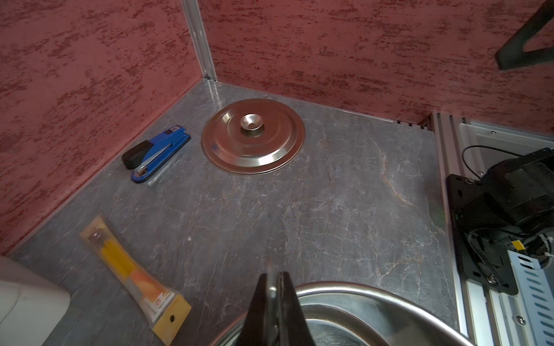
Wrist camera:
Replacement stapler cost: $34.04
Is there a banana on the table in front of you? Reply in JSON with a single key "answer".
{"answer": "no"}
camera to the object at (132, 275) distance pls
Report lengths in cm. Digits only.
30.2
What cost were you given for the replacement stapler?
The replacement stapler costs $34.04.
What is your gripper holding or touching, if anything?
Nothing that can be clearly seen
Tell me how wide the steel lid at (270, 150) is. Report lengths in cm. Digits only.
26.3
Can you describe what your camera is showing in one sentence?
A grey tabletop with reddish walls around it holds a round metal lid, a blue and black stapler, a packaged item with yellow and orange parts and a round metal pan or bowl, with some machinery at the right.
